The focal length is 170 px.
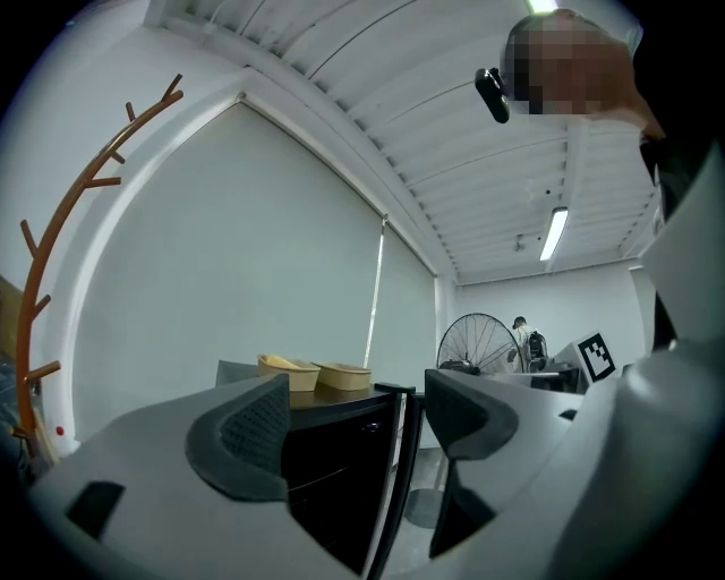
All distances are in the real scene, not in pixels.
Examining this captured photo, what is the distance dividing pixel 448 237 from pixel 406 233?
0.922 m

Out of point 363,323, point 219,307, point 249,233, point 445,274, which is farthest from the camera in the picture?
point 445,274

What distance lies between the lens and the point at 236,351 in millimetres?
674

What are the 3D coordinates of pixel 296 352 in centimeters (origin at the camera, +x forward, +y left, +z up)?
(92.0, 35.9, -36.0)

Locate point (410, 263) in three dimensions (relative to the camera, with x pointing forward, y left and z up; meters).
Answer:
(2.150, -0.678, 0.355)

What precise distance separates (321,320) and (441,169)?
72.47 inches

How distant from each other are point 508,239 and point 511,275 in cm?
103.6

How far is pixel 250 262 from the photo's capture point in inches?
30.17

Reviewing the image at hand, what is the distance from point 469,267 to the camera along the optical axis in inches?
121.85

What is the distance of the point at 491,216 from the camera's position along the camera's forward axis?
183.7cm

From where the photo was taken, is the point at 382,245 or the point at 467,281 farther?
the point at 467,281

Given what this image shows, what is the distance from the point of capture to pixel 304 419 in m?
0.204

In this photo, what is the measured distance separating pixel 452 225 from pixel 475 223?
32.7 cm

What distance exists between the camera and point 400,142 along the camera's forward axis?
1.257 m

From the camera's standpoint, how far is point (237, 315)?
27.45 inches

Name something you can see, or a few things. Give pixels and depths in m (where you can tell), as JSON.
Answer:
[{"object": "containers", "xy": [290, 369], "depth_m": 0.287}, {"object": "fridge", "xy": [340, 452]}]

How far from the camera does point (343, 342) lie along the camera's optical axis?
47.19 inches

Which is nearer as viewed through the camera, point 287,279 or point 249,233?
point 249,233
